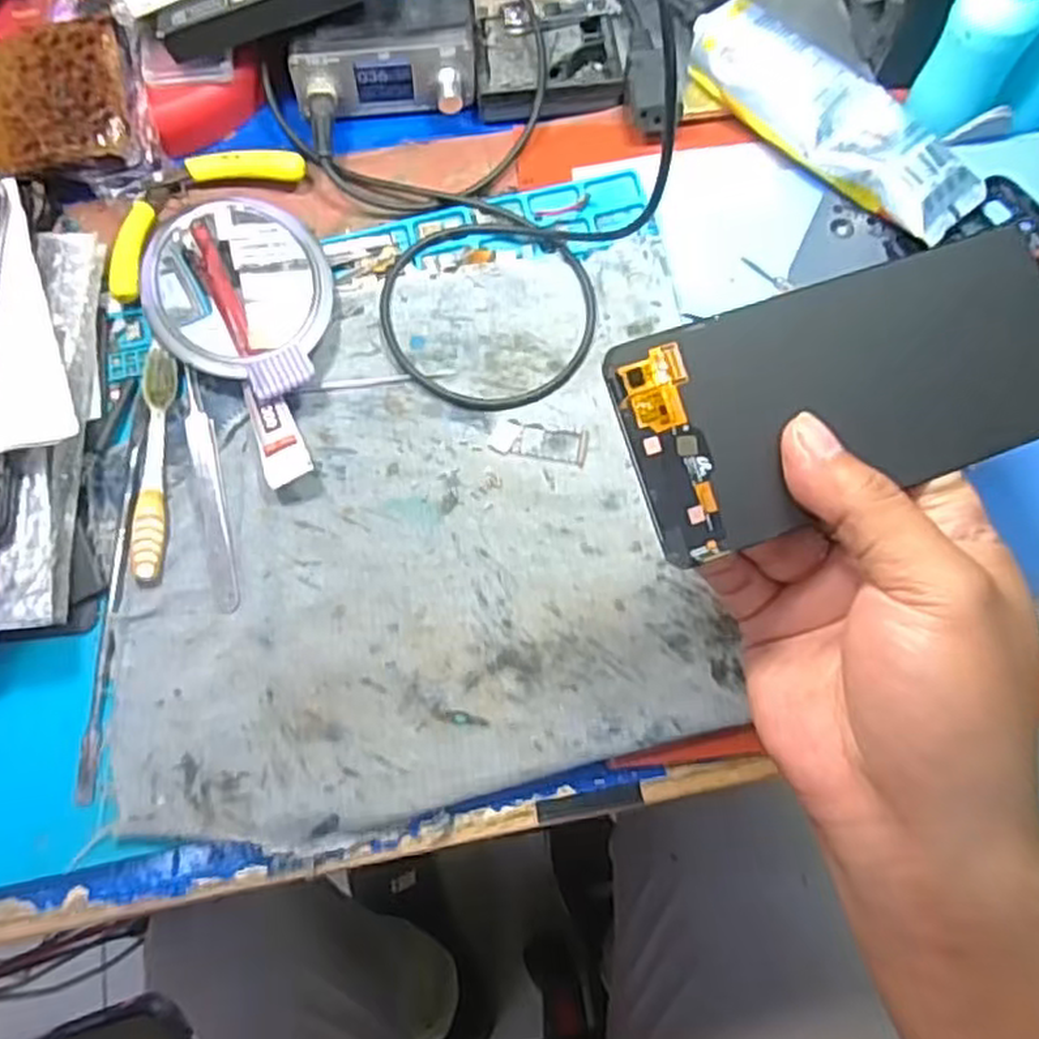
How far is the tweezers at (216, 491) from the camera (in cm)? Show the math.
Opposite edges: (189, 370), (230, 613)
Physical size across the view: about 10.2 cm
Apparent size = sqrt((230 - 189)^2 + (613 - 370)^2) = 246 px
Focal length: about 840 px
Depth = focal length * physical size / apparent size = 840 * 10.2 / 246 = 34.8 cm
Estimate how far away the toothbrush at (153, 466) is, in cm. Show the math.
Opposite edges: (164, 350), (145, 586)
Physical size across the view: about 9.9 cm
Apparent size = sqrt((164 - 145)^2 + (586 - 350)^2) = 237 px
Depth = focal length * physical size / apparent size = 840 * 9.9 / 237 = 35.1 cm
